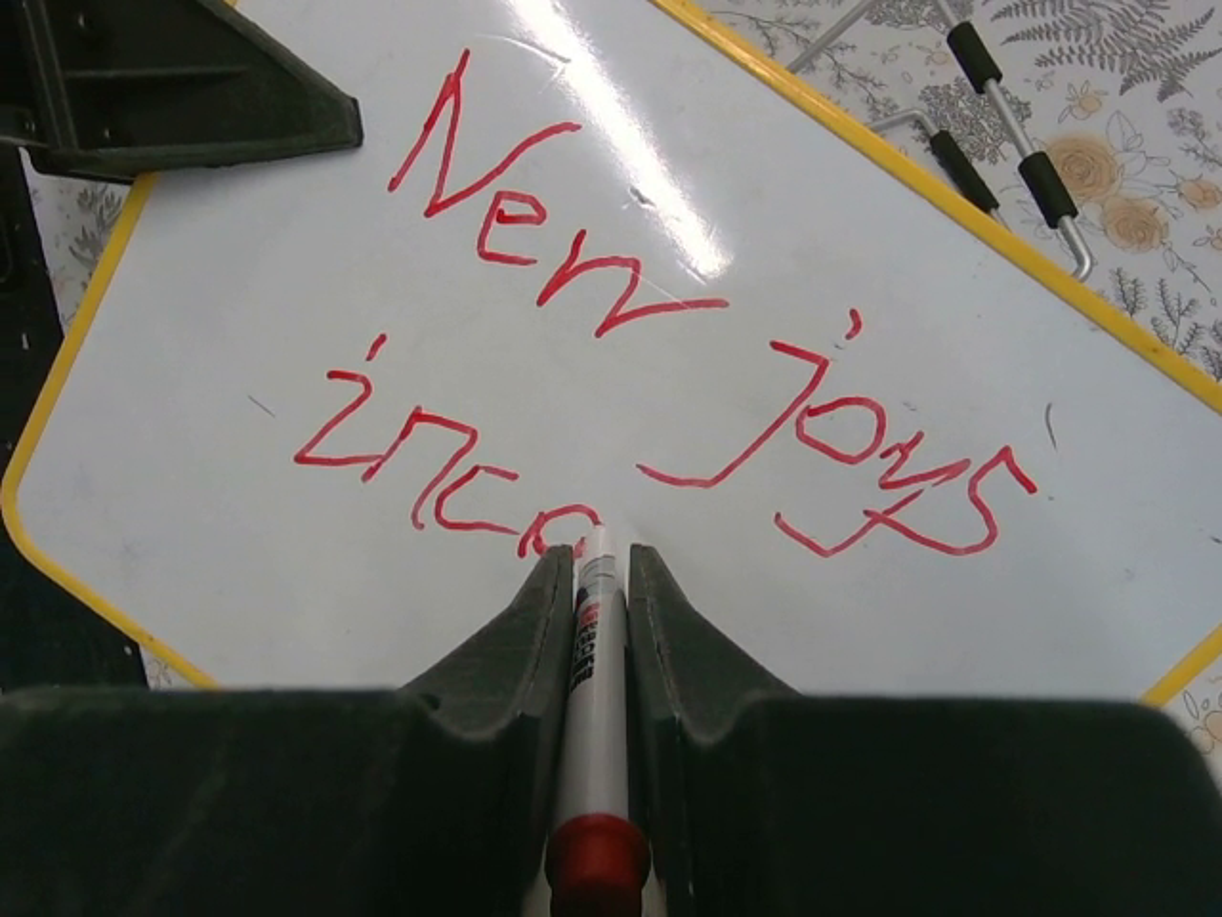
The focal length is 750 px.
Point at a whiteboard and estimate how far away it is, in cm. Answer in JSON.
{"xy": [669, 314], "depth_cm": 21.7}
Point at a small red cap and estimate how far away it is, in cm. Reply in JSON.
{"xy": [596, 868], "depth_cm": 7.3}
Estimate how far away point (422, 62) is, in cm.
21.5
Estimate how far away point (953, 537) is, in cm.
21.4
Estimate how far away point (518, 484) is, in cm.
23.3
